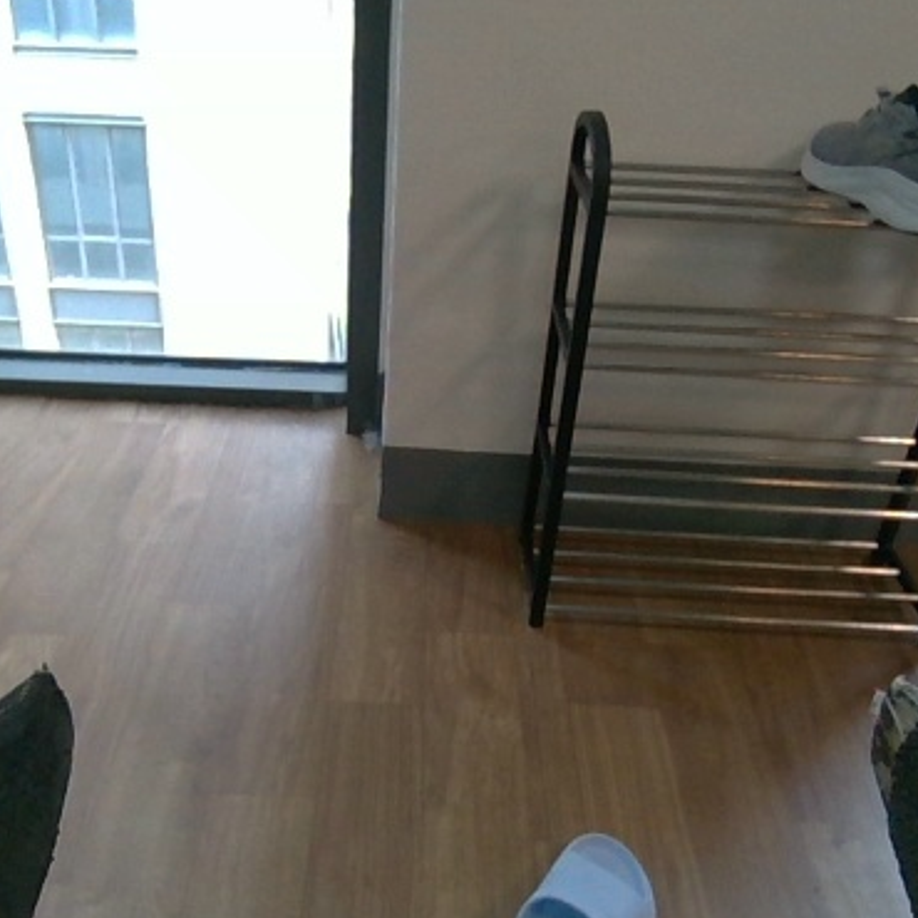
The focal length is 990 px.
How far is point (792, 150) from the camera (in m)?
0.99
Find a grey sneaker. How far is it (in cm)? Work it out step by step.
Position in the image: (911, 162)
Edge pixels: (889, 224), (911, 85)
Apparent size = sqrt((911 - 889)^2 + (224 - 85)^2) = 141 px
Actual size ≈ 12.3 cm
Distance = focal length * actual size / apparent size = 990 * 12.3 / 141 = 86.4 cm
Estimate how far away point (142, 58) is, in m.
1.49
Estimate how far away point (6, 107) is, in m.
1.55
